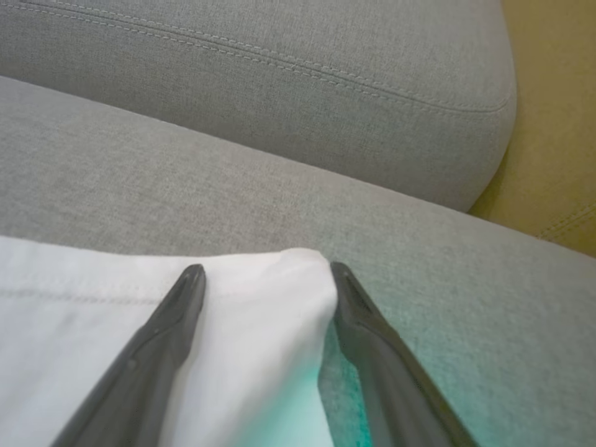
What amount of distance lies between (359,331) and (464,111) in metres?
0.24

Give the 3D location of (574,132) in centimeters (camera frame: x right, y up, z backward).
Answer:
(21.6, 7.1, -26.3)

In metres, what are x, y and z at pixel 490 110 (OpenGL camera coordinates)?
(0.153, 0.090, -0.269)

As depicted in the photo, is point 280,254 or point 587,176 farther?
point 587,176

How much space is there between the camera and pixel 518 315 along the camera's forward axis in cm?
12.0

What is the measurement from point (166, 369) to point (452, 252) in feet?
0.40

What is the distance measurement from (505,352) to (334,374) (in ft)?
0.20

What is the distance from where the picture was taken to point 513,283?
13.2 centimetres

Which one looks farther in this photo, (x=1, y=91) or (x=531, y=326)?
(x=1, y=91)

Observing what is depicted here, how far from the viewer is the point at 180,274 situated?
0.328 ft

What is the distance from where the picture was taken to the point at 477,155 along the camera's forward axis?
280mm

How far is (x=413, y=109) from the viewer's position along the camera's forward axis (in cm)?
25.5

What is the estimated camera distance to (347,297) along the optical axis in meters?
0.09

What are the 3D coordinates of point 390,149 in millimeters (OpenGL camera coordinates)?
(75, 60, -266)

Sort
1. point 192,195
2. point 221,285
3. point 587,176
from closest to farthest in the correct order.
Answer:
point 221,285 → point 192,195 → point 587,176

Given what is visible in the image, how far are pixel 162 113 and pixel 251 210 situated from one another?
0.606 feet

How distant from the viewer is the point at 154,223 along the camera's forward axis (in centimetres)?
11.2

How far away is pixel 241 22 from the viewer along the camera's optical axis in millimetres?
240

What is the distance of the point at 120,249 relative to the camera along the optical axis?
0.10 meters

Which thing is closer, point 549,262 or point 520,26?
point 549,262

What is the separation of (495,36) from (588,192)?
0.16m

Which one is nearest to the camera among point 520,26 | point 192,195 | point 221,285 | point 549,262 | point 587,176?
point 221,285

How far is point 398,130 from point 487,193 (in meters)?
0.14
